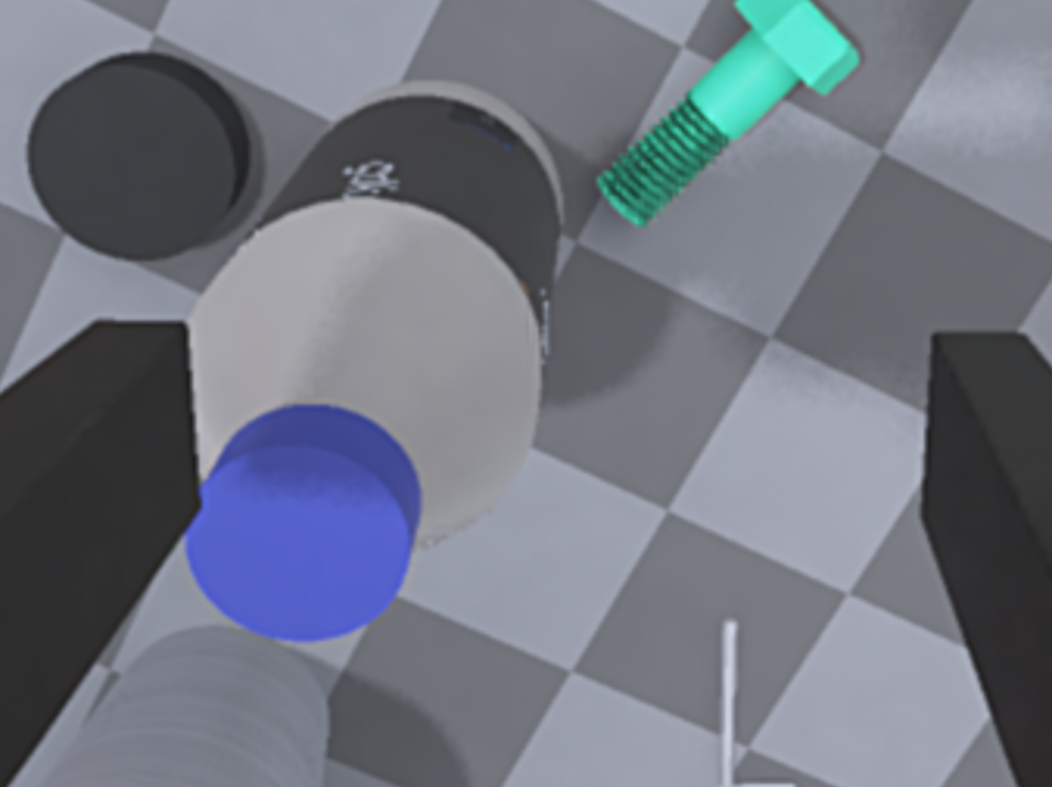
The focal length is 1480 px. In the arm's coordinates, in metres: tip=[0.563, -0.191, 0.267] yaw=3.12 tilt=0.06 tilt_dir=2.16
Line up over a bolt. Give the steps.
Bolt: pixel (732, 97)
Spot straight below the gripper: (594, 33)
Error right in the picture ~ 0.030 m
Error up in the picture ~ -0.009 m
Picture right, in the arm's axes = (cos(yaw), sin(yaw)) = (cos(3.12), sin(3.12)) = (-1.000, 0.022)
Picture up, in the arm's axes = (-sin(yaw), cos(yaw)) = (-0.022, -1.000)
Move = error right * picture right + error up * picture up = 0.030 * (-1.000, 0.022) + (-0.009) * (-0.022, -1.000) = (-0.030, 0.010) m
New position = tip + move = (0.563, -0.191) + (-0.030, 0.010) = (0.533, -0.181) m
Length of the move = sqrt((-0.030)**2 + 0.010**2) = 0.032 m
Lined up to begin with (within 0.02 m)? 0.032 >= 0.02, so no
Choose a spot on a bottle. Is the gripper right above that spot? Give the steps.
Bottle: pixel (371, 359)
Spot straight below the gripper: (594, 33)
Error right in the picture ~ -0.030 m
Error up in the picture ~ -0.024 m
Picture right, in the arm's axes = (cos(yaw), sin(yaw)) = (cos(3.12), sin(3.12)) = (-1.000, 0.022)
Picture up, in the arm's axes = (-sin(yaw), cos(yaw)) = (-0.022, -1.000)
Move = error right * picture right + error up * picture up = -0.030 * (-1.000, 0.022) + (-0.024) * (-0.022, -1.000) = (0.031, 0.023) m
New position = tip + move = (0.563, -0.191) + (0.031, 0.023) = (0.594, -0.168) m
Length of the move = sqrt(0.031**2 + 0.023**2) = 0.039 m
Lined up (within 0.02 m)? 0.039 >= 0.02, so no
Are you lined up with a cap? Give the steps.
Cap: pixel (138, 157)
Spot straight below the gripper: (594, 33)
Error right in the picture ~ -0.100 m
Error up in the picture ~ -0.024 m
Picture right, in the arm's axes = (cos(yaw), sin(yaw)) = (cos(3.12), sin(3.12)) = (-1.000, 0.022)
Picture up, in the arm's axes = (-sin(yaw), cos(yaw)) = (-0.022, -1.000)
Move = error right * picture right + error up * picture up = -0.100 * (-1.000, 0.022) + (-0.024) * (-0.022, -1.000) = (0.101, 0.022) m
New position = tip + move = (0.563, -0.191) + (0.101, 0.022) = (0.664, -0.169) m
Length of the move = sqrt(0.101**2 + 0.022**2) = 0.103 m
Lined up (within 0.02 m)? 0.103 >= 0.02, so no
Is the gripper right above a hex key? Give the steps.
Hex key: pixel (729, 726)
Spot straight below the gripper: (594, 33)
Error right in the picture ~ 0.035 m
Error up in the picture ~ -0.183 m
Picture right, in the arm's axes = (cos(yaw), sin(yaw)) = (cos(3.12), sin(3.12)) = (-1.000, 0.022)
Picture up, in the arm's axes = (-sin(yaw), cos(yaw)) = (-0.022, -1.000)
Move = error right * picture right + error up * picture up = 0.035 * (-1.000, 0.022) + (-0.183) * (-0.022, -1.000) = (-0.031, 0.184) m
New position = tip + move = (0.563, -0.191) + (-0.031, 0.184) = (0.532, -0.007) m
Length of the move = sqrt((-0.031)**2 + 0.184**2) = 0.187 m
Lined up (within 0.02 m)? 0.187 >= 0.02, so no
